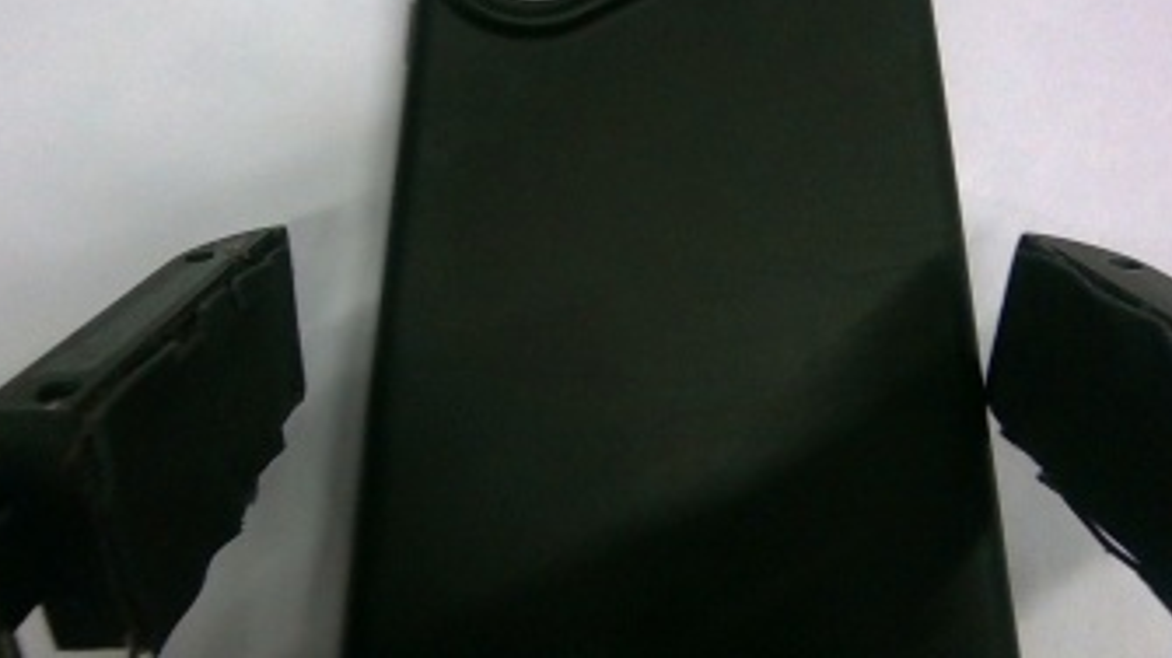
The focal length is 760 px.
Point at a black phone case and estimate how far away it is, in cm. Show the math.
Location: (673, 292)
Edges: (390, 238), (960, 238)
Size in the image = 960 - 390 = 570 px
Real size ≈ 6.8 cm
Distance from the camera = focal length · real size / size in the image = 760 · 6.8 / 570 = 9.1 cm
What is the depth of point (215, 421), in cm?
7.1
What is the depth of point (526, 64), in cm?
9.6
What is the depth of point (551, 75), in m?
0.096
